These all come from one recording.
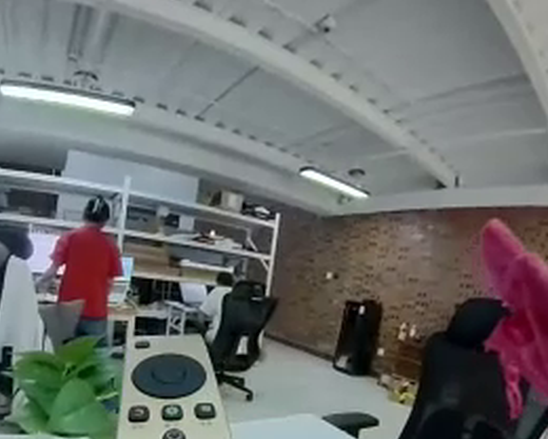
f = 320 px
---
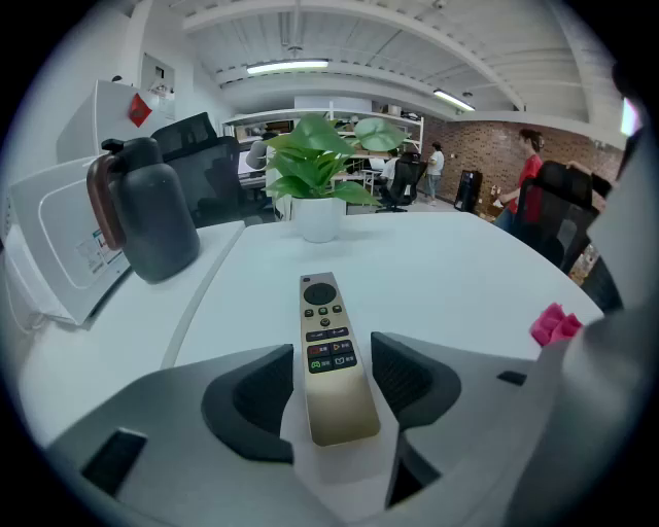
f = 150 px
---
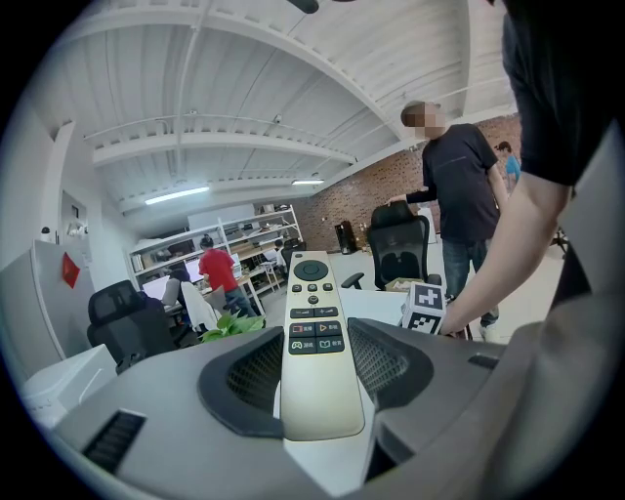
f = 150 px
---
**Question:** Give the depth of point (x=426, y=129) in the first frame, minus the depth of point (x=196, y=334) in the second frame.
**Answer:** 3.33 m.

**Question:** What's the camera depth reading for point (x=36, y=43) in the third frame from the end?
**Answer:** 2.20 m.

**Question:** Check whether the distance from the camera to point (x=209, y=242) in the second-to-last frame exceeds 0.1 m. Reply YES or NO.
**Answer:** YES.

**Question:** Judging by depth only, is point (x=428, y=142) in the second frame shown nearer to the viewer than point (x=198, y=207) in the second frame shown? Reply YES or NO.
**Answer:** NO.

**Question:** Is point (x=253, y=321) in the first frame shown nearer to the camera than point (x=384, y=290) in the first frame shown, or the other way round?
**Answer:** Point (x=253, y=321) in the first frame shown.

